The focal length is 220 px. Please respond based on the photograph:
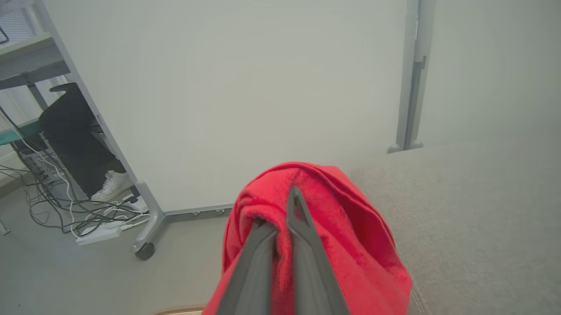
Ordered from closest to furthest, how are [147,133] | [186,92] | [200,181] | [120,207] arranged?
1. [186,92]
2. [147,133]
3. [200,181]
4. [120,207]

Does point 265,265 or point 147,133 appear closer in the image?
point 265,265

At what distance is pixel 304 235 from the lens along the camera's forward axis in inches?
2.84

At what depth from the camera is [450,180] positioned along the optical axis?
1.087 ft

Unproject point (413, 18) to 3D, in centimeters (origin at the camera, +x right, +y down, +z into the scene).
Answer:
(35.5, -42.4, 55.8)

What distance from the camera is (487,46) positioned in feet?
1.91

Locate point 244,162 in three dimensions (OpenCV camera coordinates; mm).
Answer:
(-134, -49, 792)

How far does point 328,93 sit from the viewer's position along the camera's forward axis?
26.11 inches

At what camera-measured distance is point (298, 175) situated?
106 mm

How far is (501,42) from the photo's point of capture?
0.57m

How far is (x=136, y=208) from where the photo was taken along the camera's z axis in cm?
111.6

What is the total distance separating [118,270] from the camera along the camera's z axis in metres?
0.79

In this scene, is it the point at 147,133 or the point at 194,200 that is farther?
the point at 194,200

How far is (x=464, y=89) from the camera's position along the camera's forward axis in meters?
0.65

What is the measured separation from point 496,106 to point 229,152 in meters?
0.90

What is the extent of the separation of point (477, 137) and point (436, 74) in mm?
292

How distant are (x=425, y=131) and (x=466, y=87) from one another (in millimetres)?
166

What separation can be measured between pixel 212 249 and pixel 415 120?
2.775 feet

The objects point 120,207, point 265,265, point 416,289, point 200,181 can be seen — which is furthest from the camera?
point 120,207

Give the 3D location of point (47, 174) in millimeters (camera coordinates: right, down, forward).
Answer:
(-1376, -7, 1210)

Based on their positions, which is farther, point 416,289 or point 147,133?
point 147,133

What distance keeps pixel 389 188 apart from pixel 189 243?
778 mm

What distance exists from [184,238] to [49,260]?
63.4cm
